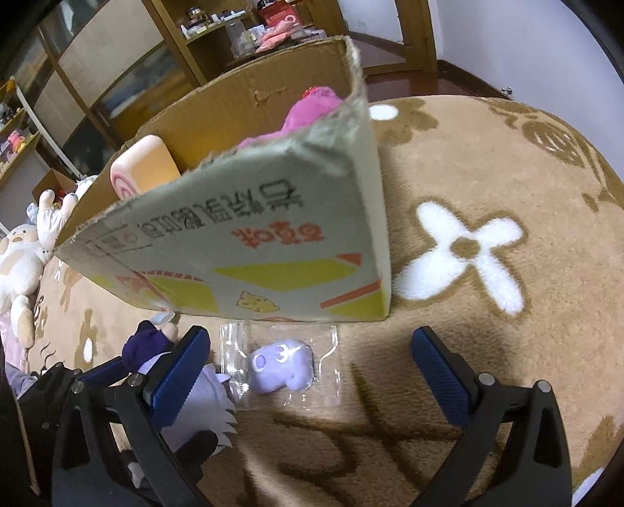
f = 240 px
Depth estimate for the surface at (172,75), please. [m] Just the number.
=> 0.806
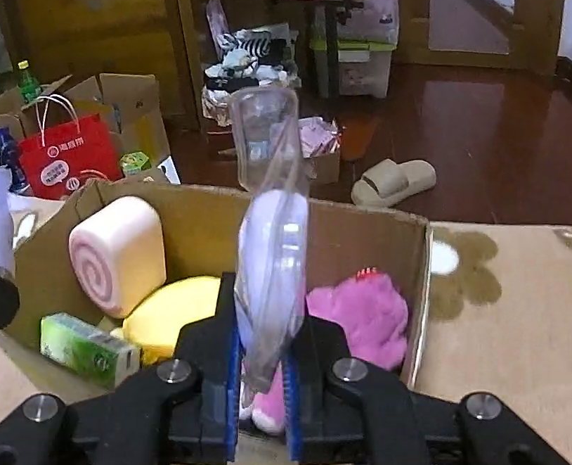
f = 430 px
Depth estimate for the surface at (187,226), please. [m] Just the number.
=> 0.298
